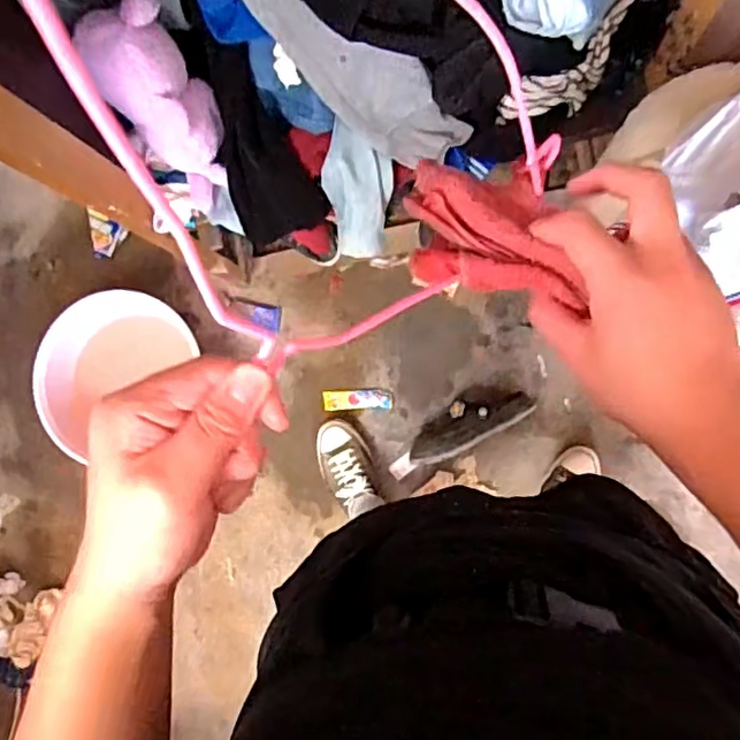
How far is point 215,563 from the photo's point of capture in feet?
4.755

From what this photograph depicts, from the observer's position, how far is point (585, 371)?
15.29 inches

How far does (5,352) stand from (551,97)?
4.544 feet

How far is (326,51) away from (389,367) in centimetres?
71.3

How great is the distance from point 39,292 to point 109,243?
0.218 metres

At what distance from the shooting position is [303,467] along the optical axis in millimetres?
1471

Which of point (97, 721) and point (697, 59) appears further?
point (697, 59)

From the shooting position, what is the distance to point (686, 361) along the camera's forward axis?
0.364 m

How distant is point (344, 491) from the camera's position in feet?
4.505

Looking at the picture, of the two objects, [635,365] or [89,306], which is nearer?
[635,365]

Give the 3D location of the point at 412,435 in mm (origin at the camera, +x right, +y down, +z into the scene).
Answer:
(88, 137, 1433)

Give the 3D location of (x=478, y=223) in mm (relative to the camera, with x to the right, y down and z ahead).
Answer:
(65, -88, 422)

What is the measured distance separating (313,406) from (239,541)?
32.8 cm

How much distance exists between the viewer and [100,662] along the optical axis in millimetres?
337

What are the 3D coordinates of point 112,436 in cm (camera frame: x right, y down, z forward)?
(-11.7, 3.0, 30.9)

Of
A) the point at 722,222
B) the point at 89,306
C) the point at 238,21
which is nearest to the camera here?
the point at 722,222

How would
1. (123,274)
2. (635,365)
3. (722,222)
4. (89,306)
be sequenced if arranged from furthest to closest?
1. (123,274)
2. (89,306)
3. (722,222)
4. (635,365)

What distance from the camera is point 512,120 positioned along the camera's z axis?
35.90 inches

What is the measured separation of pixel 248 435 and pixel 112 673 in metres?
0.143

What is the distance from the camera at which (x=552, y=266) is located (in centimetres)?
41.1

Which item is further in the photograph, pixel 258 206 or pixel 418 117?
pixel 258 206

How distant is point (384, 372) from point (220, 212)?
1.813ft

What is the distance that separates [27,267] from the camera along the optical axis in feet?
5.184
